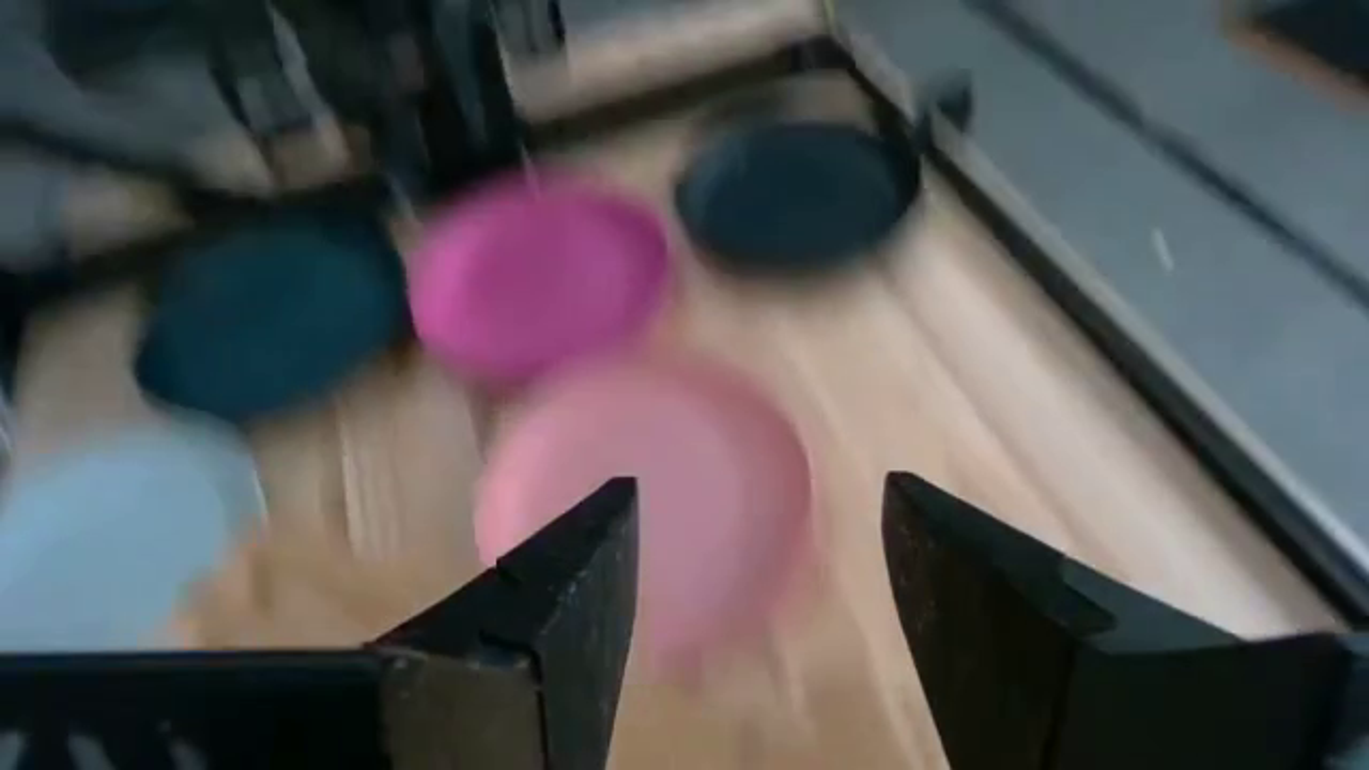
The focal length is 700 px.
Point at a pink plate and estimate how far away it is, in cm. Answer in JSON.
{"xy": [664, 420], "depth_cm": 46.1}
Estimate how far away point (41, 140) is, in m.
0.47
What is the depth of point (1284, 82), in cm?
196.9
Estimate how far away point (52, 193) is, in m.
0.62
